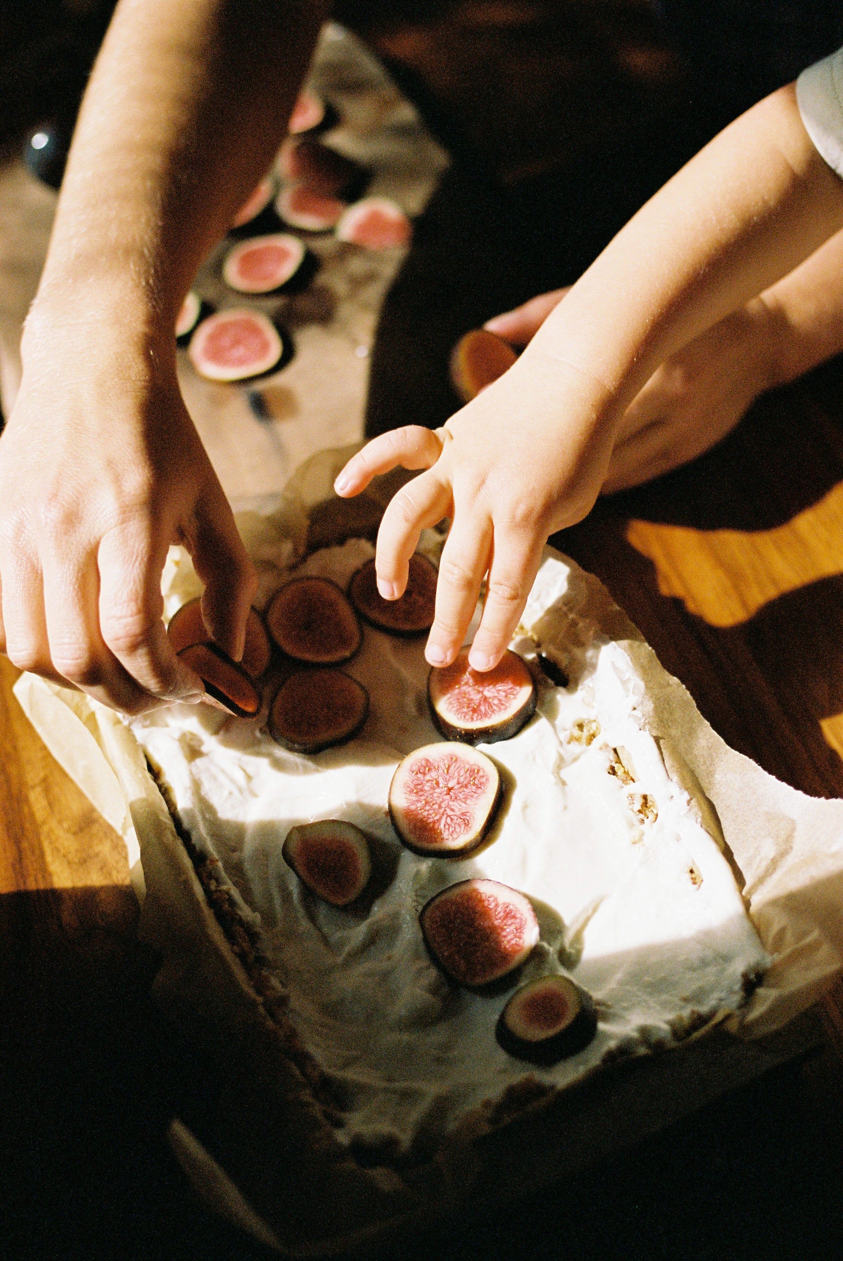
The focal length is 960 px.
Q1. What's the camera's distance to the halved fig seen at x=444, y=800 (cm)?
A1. 34.3 centimetres

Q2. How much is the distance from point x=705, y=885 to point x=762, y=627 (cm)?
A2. 12.5 centimetres

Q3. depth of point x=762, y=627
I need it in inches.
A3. 15.4 inches

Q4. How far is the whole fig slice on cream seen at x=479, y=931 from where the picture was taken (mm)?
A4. 322 millimetres

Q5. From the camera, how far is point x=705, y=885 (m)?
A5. 0.312 metres

